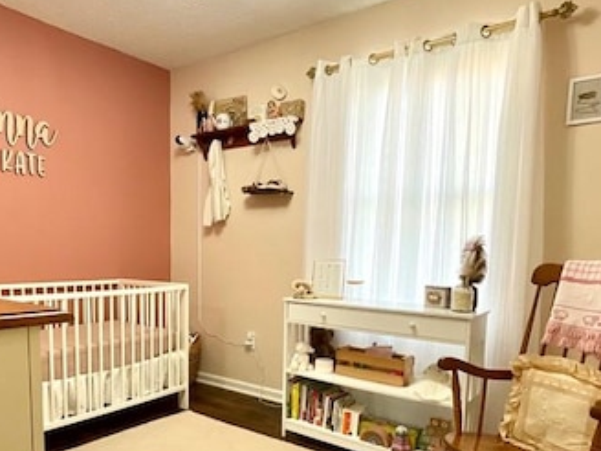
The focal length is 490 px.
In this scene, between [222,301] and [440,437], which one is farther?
[222,301]

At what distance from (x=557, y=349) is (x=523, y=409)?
18.2 inches

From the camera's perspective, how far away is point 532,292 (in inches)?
93.8

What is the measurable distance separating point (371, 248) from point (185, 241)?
160cm

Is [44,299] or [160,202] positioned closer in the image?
[44,299]

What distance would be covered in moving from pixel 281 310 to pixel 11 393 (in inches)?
102

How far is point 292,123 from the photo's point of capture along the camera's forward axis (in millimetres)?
3179

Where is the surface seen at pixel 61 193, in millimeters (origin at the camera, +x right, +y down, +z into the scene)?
(-1562, -193, 3121)

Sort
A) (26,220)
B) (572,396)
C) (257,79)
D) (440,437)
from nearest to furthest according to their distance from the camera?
(572,396)
(440,437)
(26,220)
(257,79)

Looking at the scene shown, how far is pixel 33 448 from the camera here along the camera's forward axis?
708 millimetres

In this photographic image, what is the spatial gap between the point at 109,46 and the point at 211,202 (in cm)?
124

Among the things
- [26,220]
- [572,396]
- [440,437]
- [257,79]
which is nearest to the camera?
[572,396]

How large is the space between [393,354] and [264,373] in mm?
1153

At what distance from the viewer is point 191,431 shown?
2.56 metres

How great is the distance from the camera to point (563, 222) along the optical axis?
2.40 meters

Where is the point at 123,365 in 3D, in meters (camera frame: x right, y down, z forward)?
(-0.99, 0.79, 2.57)

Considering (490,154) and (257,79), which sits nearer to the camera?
(490,154)

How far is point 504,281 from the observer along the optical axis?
2.35 m

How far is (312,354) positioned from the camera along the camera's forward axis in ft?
8.92

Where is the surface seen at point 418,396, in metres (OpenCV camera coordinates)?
(0.55, 0.82, 2.27)

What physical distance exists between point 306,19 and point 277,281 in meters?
1.59

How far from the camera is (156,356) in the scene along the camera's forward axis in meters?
2.81

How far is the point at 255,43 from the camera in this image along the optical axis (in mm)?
3450
